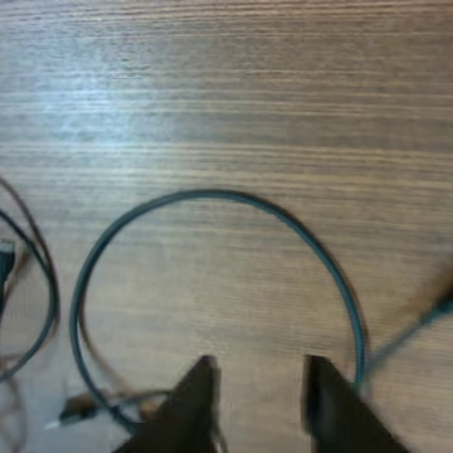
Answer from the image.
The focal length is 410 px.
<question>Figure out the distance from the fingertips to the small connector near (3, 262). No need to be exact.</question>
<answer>19 centimetres</answer>
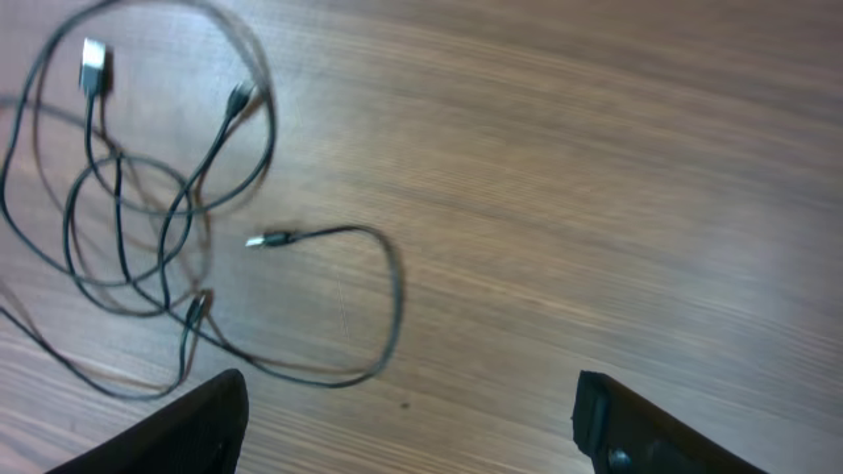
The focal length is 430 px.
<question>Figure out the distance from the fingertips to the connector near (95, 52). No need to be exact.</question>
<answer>32 centimetres</answer>
